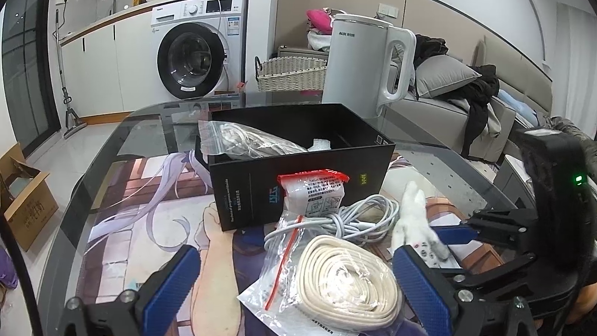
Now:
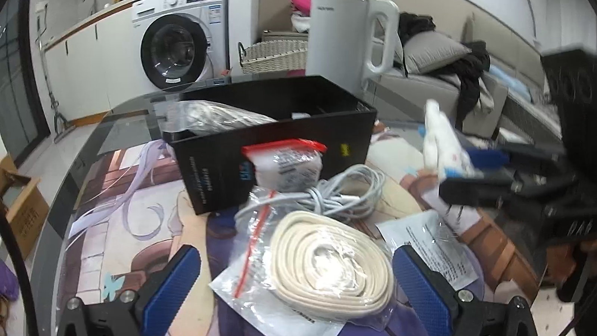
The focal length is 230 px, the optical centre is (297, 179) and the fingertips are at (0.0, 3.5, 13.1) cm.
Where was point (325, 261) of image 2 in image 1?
[344, 280]
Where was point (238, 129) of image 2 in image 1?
[272, 156]
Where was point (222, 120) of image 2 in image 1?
[256, 145]
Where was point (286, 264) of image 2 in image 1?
[312, 281]
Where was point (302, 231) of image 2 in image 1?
[326, 253]
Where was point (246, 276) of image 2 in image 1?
[275, 292]
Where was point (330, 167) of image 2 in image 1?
[350, 194]
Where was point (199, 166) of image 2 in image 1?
[233, 187]
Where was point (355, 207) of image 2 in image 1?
[371, 233]
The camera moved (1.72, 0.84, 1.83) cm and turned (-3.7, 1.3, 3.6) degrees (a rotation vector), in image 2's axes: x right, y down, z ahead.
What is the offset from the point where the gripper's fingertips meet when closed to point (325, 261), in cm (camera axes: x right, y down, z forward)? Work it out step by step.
Match in image 1: (344, 280)
Lens distortion: too large to triangulate
Depth by eye ≈ 13.5 cm
Right of the camera ≈ 1.7 cm
Down from the camera ≈ 5.1 cm
From the fingertips = (right, down, depth) - fingertips = (1.7, 5.1, 13.5) - (0.0, 3.5, 13.1) = (1.7, 1.6, 0.4) cm
Is that point where the fingertips would close? maybe
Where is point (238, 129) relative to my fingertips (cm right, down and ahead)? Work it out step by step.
Match in image 1: (272, 156)
Lens distortion: too large to triangulate
Depth by eye ≈ 15.5 cm
Right of the camera ≈ -4.1 cm
Down from the camera ≈ -3.6 cm
From the fingertips = (right, down, depth) - fingertips = (-4.1, -3.6, 15.5) - (0.0, 3.5, 13.1) = (-4.1, -7.1, 2.4) cm
Is that point where the fingertips would close? no
